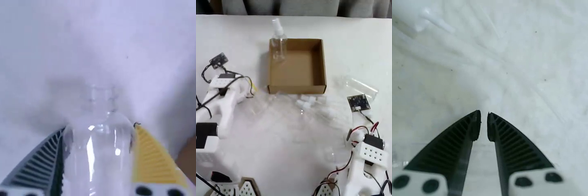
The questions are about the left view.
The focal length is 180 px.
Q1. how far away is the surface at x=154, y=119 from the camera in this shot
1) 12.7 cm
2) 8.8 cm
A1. 1

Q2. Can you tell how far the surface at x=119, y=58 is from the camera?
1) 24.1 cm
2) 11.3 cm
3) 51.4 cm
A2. 2

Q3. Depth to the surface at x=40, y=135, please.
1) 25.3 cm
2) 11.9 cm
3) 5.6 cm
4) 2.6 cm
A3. 2

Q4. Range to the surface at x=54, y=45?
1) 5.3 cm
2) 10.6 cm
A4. 2

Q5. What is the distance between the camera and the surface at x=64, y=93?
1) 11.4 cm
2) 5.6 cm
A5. 1

